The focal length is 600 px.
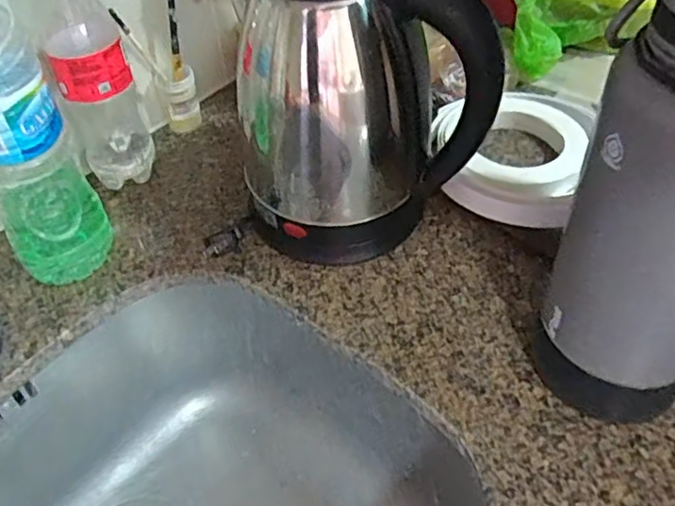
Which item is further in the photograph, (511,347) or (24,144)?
(511,347)

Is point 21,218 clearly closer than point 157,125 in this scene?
Yes

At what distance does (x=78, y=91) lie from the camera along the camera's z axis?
0.48 meters

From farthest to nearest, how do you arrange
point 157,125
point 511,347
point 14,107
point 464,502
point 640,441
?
1. point 157,125
2. point 464,502
3. point 511,347
4. point 640,441
5. point 14,107

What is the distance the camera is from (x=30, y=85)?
0.38m

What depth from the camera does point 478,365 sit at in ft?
1.48

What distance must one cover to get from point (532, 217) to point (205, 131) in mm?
344

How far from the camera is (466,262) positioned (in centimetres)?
51.0

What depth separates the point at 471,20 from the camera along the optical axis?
15.22 inches

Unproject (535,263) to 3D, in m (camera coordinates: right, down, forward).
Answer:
(0.158, 0.003, 0.507)

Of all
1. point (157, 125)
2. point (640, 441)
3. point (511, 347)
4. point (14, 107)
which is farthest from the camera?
point (157, 125)

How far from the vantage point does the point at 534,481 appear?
402 millimetres

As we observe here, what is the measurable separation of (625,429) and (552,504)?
72 millimetres

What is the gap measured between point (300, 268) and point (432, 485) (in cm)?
23.3

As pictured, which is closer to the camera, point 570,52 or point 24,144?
point 24,144

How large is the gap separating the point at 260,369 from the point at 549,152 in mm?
365

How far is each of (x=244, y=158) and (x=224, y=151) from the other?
0.03 metres

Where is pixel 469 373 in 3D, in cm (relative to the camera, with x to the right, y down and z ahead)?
(9.0, 7.9, 44.7)

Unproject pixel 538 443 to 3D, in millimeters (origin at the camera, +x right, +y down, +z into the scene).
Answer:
(125, 115, 415)

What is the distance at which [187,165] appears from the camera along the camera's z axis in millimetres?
607

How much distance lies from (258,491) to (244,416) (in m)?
0.07

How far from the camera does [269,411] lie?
639 mm

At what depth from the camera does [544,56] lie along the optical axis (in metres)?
0.62
